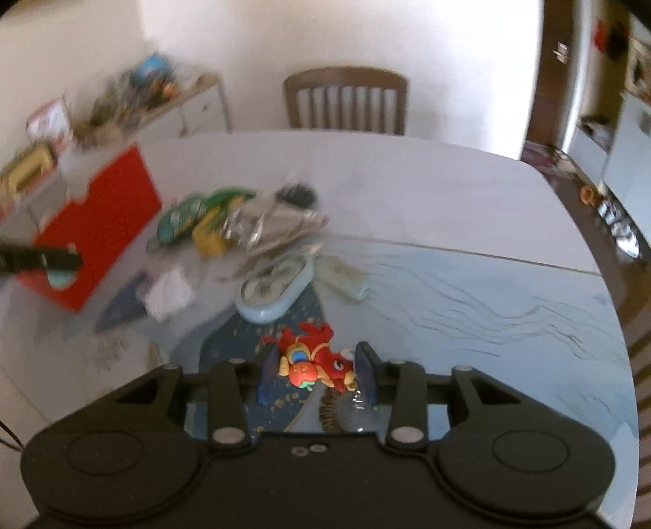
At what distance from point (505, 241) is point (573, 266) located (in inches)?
3.68

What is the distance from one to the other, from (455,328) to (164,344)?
0.244m

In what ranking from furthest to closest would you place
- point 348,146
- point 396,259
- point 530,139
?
point 530,139 → point 348,146 → point 396,259

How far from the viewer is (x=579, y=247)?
0.891ft

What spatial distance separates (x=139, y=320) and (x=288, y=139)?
1.275 feet

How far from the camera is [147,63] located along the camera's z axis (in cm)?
86.3

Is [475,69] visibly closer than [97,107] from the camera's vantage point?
No

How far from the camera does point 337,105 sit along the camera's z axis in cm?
99.5

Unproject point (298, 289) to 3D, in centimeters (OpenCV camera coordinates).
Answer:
(-1.8, 1.0, 25.2)

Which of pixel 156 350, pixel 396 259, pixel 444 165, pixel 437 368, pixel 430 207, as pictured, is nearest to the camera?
pixel 437 368

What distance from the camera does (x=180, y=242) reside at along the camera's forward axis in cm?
32.7

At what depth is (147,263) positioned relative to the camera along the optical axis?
309mm

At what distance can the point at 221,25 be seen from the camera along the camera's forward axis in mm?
832

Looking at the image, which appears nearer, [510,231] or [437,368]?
[437,368]

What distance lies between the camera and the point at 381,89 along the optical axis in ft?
2.937

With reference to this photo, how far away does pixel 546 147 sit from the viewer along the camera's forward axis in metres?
2.009

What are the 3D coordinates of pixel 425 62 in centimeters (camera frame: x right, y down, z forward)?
(38.0, -77.4, 83.4)

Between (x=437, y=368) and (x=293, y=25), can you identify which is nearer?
(x=437, y=368)

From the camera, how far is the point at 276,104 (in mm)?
1084

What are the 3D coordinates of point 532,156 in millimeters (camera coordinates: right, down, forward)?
(1758, -1002, 1902)

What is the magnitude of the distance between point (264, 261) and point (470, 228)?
0.736ft

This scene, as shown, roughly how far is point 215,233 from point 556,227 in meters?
0.406

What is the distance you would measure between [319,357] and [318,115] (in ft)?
3.619
